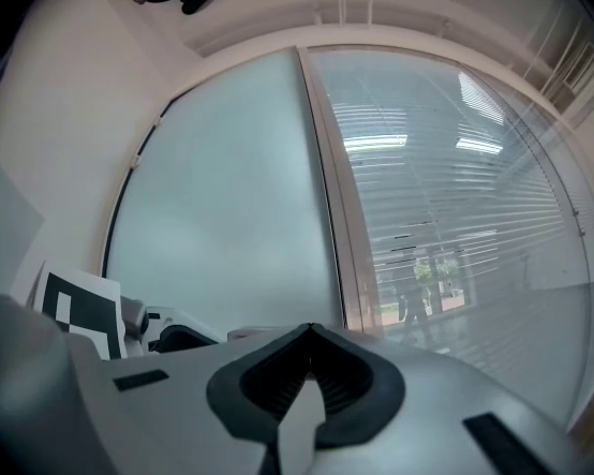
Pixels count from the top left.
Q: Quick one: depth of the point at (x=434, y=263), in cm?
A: It's about 21.8 cm away.
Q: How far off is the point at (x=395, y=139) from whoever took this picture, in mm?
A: Roughly 303 mm.
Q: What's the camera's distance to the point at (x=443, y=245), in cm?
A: Somewhere near 22.3 cm.
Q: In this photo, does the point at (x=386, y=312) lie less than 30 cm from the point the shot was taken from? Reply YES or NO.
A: YES
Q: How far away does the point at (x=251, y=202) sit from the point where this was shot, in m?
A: Around 0.312 m.
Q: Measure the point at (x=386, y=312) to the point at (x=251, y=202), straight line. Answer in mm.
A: About 307 mm, straight-line.
